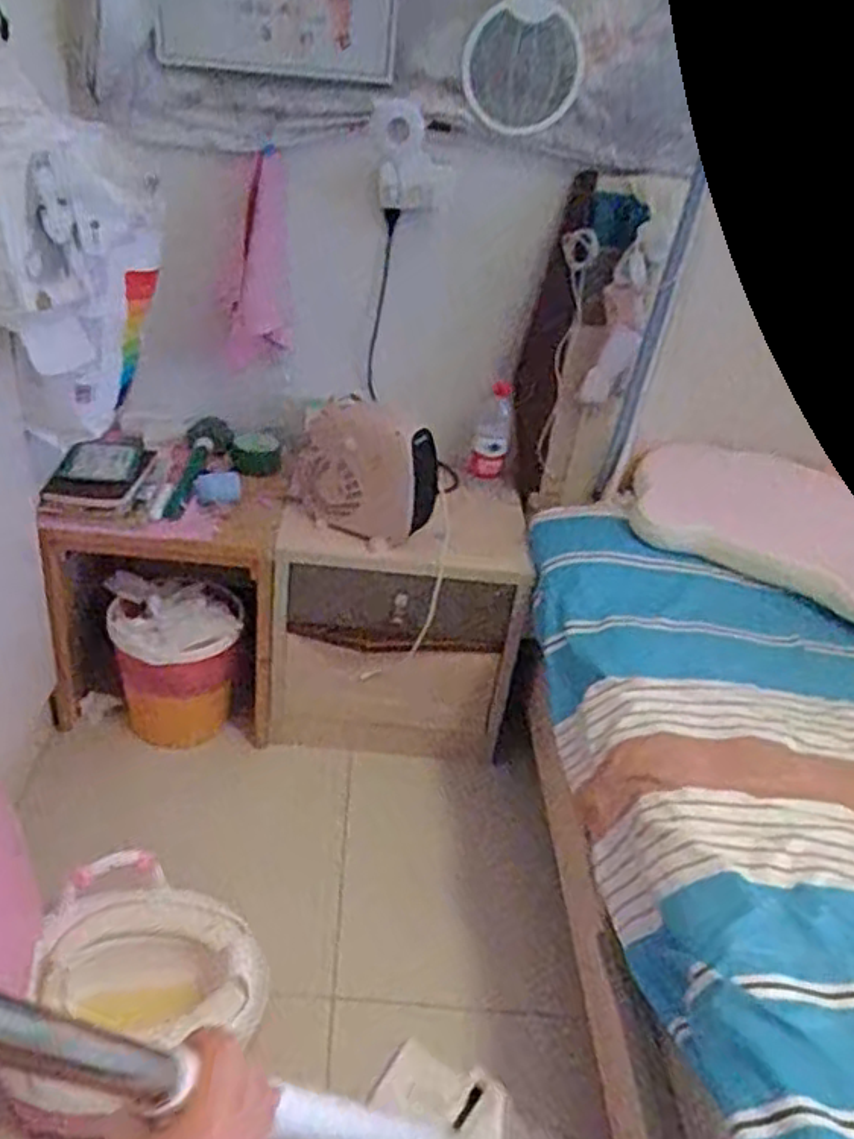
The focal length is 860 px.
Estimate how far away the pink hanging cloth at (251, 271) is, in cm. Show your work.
Opposite edges: (252, 159), (256, 363)
Actual size ≈ 38.5 cm
Apparent size = sqrt((256 - 252)^2 + (363 - 159)^2) = 204 px
Distance from the camera = focal length * actual size / apparent size = 860 * 38.5 / 204 = 162.3 cm
